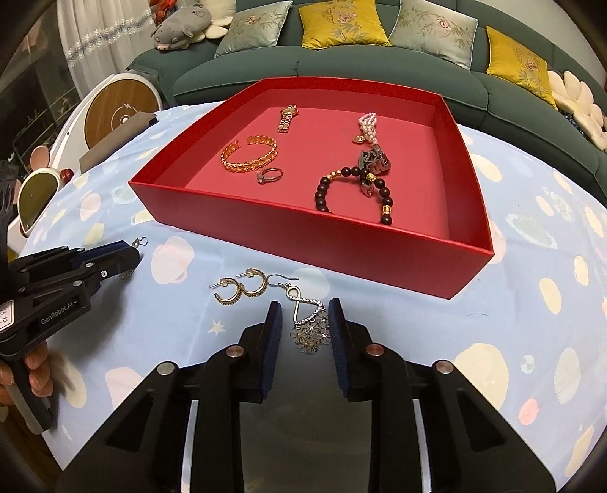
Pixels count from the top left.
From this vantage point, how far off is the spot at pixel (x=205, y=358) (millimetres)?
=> Roughly 114 mm.
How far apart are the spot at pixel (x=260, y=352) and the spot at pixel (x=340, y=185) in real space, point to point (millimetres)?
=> Roughly 143 mm.
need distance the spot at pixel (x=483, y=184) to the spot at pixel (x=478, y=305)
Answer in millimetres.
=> Roughly 132 mm.
